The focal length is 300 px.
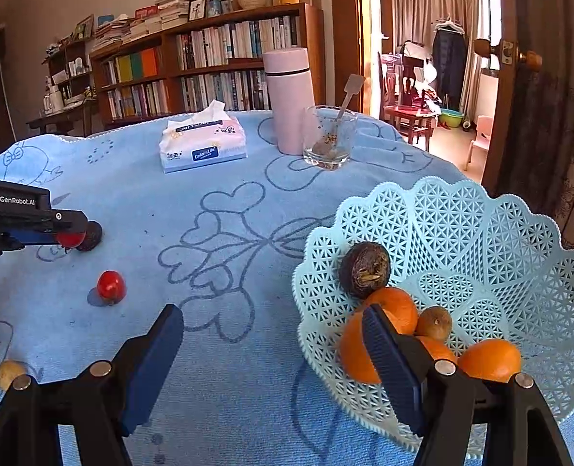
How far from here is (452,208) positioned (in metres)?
0.227

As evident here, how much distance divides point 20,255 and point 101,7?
2.380 m

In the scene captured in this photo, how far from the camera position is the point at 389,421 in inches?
4.60

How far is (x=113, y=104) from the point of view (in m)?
1.732

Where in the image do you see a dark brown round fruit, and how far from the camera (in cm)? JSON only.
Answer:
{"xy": [92, 235], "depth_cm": 26.2}

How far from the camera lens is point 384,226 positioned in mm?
233

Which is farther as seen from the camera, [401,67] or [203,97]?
[401,67]

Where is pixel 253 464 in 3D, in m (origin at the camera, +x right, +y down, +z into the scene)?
(-0.016, 0.123, 0.122)

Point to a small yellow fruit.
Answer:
(10, 372)

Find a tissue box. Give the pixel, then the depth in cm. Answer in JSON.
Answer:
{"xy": [203, 145], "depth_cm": 39.5}

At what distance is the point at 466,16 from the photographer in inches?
117.79

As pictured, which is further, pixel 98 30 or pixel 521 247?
pixel 98 30

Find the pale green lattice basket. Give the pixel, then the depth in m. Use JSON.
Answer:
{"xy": [491, 230], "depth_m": 0.209}

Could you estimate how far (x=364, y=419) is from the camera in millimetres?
105

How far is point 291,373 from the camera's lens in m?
0.170

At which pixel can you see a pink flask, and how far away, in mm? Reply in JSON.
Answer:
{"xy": [288, 102], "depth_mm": 385}

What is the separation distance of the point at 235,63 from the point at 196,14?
370mm

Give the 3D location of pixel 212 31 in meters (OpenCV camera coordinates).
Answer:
(-0.361, -1.017, 1.212)

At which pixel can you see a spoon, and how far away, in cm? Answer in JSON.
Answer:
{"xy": [329, 143], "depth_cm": 37.5}

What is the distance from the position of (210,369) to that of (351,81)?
1.325 feet

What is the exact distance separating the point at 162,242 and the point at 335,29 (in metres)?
1.343

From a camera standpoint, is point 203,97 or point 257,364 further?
point 203,97

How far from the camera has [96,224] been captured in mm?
274
